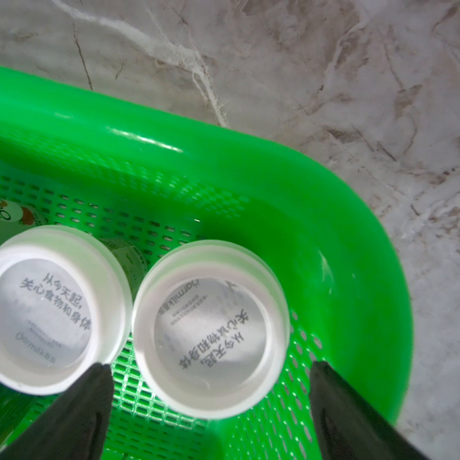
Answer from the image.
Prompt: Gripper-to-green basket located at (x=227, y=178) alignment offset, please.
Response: 0.2 inches right and 2.5 inches up, roughly.

